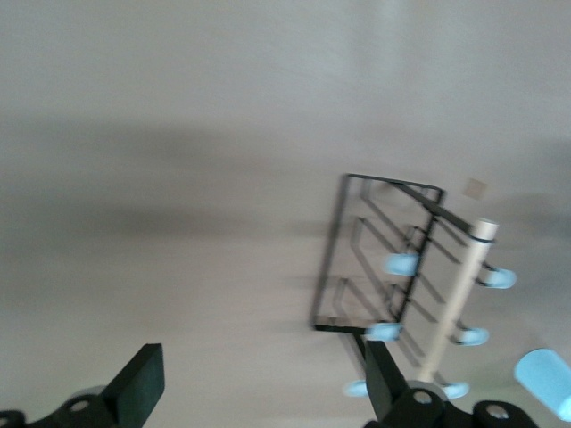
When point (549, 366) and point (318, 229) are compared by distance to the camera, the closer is point (318, 229).
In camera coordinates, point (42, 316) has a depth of 44.6 centimeters.
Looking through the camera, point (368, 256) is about 46.7 centimeters away.
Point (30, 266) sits 42.0 centimeters from the camera.
